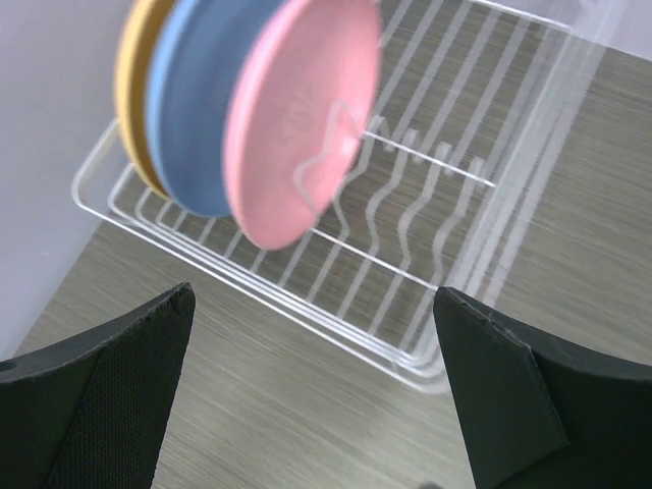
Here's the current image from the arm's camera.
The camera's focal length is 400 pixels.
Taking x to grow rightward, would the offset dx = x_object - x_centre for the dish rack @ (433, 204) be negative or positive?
positive
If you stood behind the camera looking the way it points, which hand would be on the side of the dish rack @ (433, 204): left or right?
right
